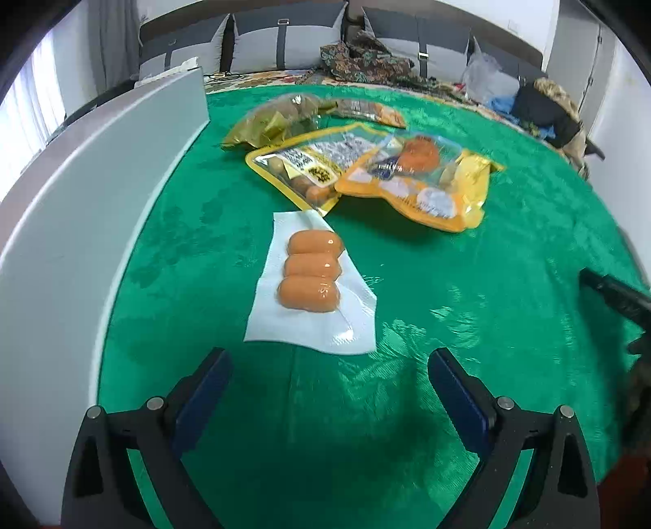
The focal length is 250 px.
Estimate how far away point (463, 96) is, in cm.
77.1
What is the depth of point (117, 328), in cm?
12.3
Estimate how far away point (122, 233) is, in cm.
14.5
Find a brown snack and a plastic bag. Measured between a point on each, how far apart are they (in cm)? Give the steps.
Brown snack: at (313, 294), depth ≈ 13.2 cm
Plastic bag: at (437, 182), depth ≈ 17.7 cm
Gap across the image ≈ 12.8 cm
Depth gap = 17.7 - 13.2 = 4.5 cm
Straight-line distance = √(gap across the image² + depth gap²) = √(12.8² + 4.5²) = 13.6 cm
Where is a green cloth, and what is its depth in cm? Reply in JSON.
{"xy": [313, 440], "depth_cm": 10.2}
